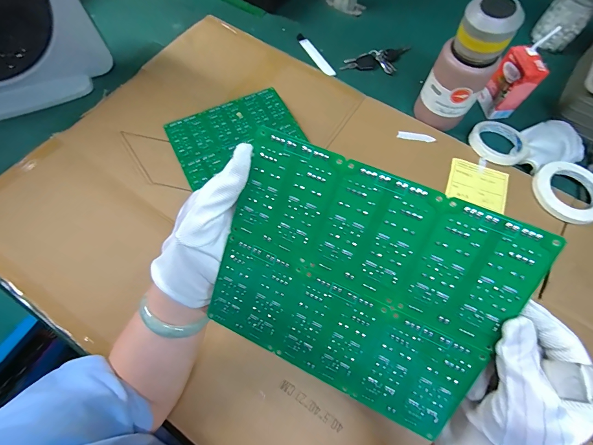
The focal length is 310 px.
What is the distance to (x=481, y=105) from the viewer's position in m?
0.597

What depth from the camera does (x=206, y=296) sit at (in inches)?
11.33

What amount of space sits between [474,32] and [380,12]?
1.168ft

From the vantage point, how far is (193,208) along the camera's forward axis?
244 millimetres

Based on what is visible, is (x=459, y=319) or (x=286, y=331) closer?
(x=459, y=319)

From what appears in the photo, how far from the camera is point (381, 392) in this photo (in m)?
0.242

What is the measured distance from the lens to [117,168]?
0.586 metres

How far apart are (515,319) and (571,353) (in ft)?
0.122

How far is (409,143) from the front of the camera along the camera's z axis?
1.829ft

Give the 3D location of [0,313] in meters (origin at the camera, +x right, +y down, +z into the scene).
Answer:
(-0.517, 0.159, 0.543)

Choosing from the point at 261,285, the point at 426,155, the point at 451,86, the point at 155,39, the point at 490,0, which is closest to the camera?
the point at 261,285

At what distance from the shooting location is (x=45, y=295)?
0.553 m

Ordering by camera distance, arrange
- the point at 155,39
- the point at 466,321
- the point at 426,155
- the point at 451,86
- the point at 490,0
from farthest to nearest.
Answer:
the point at 155,39 → the point at 426,155 → the point at 451,86 → the point at 490,0 → the point at 466,321

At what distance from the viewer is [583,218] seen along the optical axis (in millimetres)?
484

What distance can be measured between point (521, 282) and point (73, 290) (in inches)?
27.01

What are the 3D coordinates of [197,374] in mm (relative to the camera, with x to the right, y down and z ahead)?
(-126, 194, 395)

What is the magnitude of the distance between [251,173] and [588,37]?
807mm

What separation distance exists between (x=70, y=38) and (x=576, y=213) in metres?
0.875

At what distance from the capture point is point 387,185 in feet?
0.692

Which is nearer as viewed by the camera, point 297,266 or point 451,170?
point 297,266

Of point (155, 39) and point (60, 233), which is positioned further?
point (155, 39)

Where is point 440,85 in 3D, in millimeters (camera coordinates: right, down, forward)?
(236, -224, 509)

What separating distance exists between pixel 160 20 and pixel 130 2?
3.78 inches
